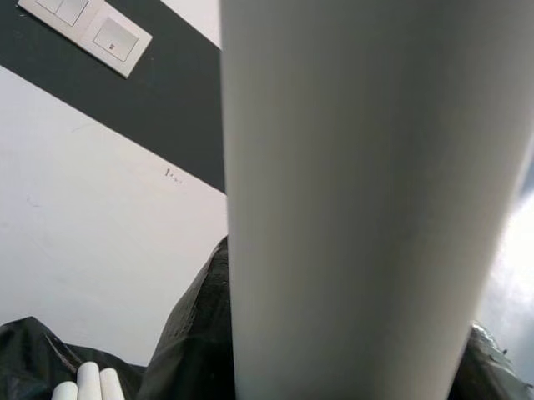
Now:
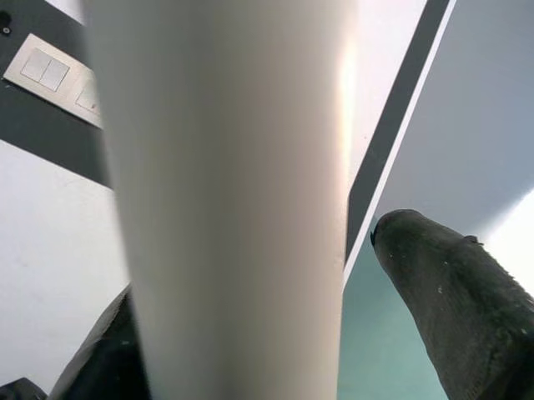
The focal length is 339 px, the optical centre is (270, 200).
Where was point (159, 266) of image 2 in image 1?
[310, 148]
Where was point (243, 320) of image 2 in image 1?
[412, 226]
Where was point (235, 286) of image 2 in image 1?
[415, 179]
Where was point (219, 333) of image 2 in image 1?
[375, 241]
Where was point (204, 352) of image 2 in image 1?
[349, 265]
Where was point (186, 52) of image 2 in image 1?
out of view
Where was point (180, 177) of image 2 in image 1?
[378, 16]
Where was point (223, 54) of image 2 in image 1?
out of view
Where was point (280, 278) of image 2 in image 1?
[474, 175]
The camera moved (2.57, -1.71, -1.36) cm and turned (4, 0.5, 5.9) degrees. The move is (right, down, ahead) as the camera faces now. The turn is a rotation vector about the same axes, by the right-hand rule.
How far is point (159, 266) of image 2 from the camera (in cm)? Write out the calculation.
In image 1: (310, 148)
Lens distortion: small
With the camera's turn undone = (310, 148) rotated by (-4, -0.5, -5.9) degrees = (302, 168)
Parallax in x = 302 - 159 = 143 px
Pixels from centre = 302 - 270 = 32 px
Depth = (focal length * move right - pixels from centre * move ahead) / parallax = (339 * 2.57 - 32 * (-1.36)) / 143 = (871.23 - (-43.52)) / 143 = 914.75 / 143 = 6.4 cm
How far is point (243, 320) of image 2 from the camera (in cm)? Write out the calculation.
In image 1: (412, 226)
Lens distortion: small
With the camera's turn undone = (412, 226) rotated by (-4, -0.5, -5.9) degrees = (413, 235)
Parallax in x = 413 - 243 = 170 px
Pixels from centre = 413 - 270 = 143 px
Depth = (focal length * move right - pixels from centre * move ahead) / parallax = (339 * 2.57 - 143 * (-1.36)) / 170 = (871.23 - (-194.48)) / 170 = 1065.71 / 170 = 6.3 cm
